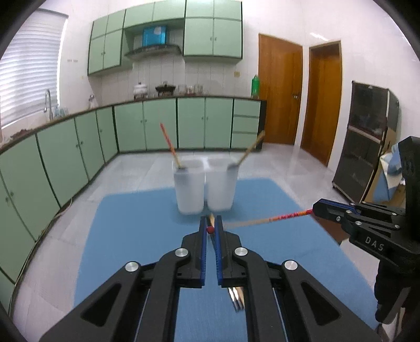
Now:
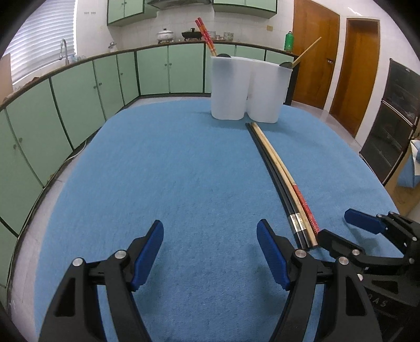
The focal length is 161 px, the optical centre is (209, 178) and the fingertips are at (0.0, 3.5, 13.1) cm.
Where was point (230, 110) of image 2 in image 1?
[191, 207]
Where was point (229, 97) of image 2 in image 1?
[190, 199]
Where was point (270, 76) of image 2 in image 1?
[220, 179]
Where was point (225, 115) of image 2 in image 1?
[188, 210]
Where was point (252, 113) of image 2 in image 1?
[210, 204]
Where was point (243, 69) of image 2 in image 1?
[198, 178]
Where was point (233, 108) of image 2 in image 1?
[194, 204]
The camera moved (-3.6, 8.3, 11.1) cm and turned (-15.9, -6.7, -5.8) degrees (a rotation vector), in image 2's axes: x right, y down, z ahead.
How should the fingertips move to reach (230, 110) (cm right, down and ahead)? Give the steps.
Same point in image 1: (191, 207)
Lens distortion: too large to triangulate
Depth by eye ≈ 27.6 cm
Right of the camera ≈ 3.7 cm
Down from the camera ≈ -12.4 cm
Offset = (right, down, depth) - fingertips = (3.7, -12.4, 27.6) - (0.0, 3.5, 13.1) = (3.7, -15.9, 14.5) cm
Would closing now pinch that exact spot? no
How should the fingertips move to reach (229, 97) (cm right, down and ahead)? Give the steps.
Same point in image 1: (190, 199)
Lens distortion: too large to triangulate
Depth by eye ≈ 25.5 cm
Right of the camera ≈ 3.5 cm
Down from the camera ≈ -14.0 cm
Offset = (right, down, depth) - fingertips = (3.5, -14.0, 25.5) - (0.0, 3.5, 13.1) = (3.5, -17.5, 12.4) cm
Would closing now pinch that exact spot? no
